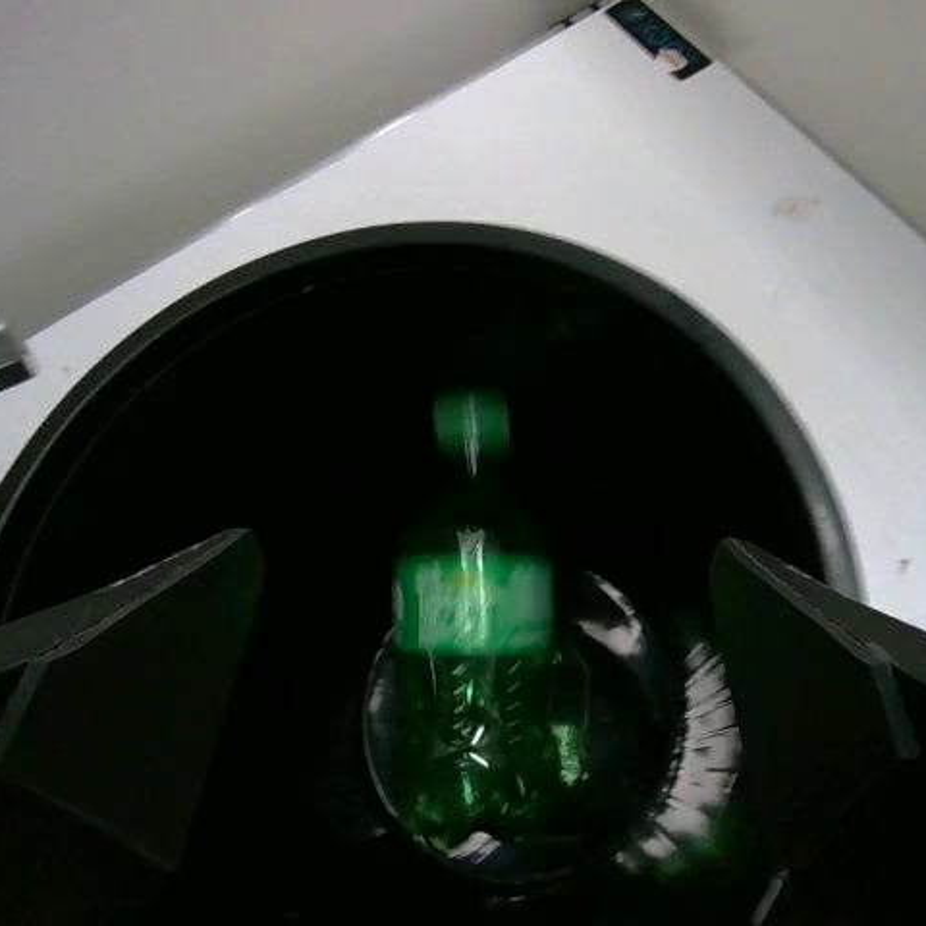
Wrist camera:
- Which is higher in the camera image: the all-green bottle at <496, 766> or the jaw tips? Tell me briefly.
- The jaw tips are higher in the camera image.
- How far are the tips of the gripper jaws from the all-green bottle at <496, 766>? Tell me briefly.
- 27.7 centimetres from the fingertips.
